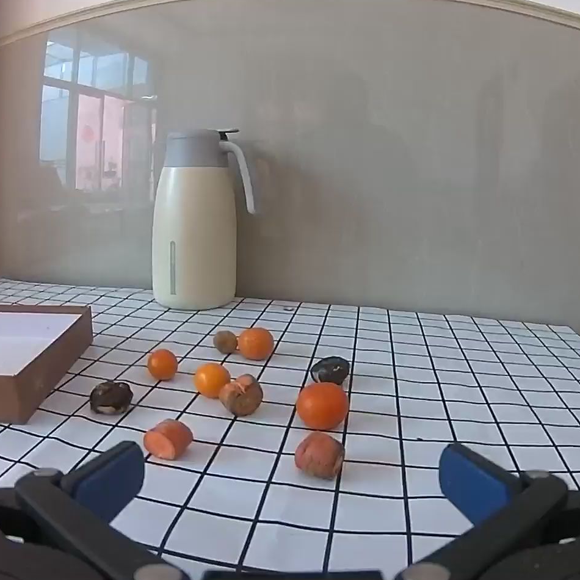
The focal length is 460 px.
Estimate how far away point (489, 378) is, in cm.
49.1
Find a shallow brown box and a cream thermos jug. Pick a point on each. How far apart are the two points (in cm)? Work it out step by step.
Shallow brown box: at (18, 394), depth ≈ 33.7 cm
Cream thermos jug: at (195, 223), depth ≈ 64.6 cm
Difference across the image ≈ 23.5 cm
Depth difference = 64.6 - 33.7 = 30.9 cm
Distance = √(difference across the image² + depth difference²) = √(23.5² + 30.9²) = 38.8 cm
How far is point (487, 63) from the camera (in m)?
0.606
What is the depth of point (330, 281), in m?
0.760
